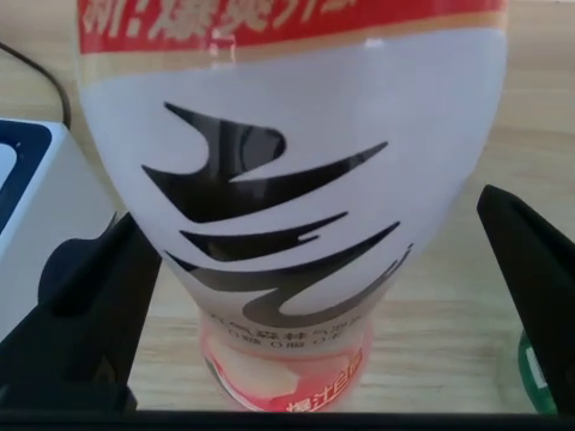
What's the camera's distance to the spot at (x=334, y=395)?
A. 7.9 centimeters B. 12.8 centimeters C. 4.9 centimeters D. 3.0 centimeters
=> B. 12.8 centimeters
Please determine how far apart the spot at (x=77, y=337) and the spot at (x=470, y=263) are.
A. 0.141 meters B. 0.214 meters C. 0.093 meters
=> B. 0.214 meters
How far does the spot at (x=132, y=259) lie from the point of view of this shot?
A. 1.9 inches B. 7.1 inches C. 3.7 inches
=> C. 3.7 inches
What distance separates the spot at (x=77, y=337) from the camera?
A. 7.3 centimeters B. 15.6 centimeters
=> A. 7.3 centimeters
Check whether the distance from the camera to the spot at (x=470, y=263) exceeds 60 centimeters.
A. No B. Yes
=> A. No
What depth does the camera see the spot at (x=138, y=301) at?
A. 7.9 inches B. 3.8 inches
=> B. 3.8 inches
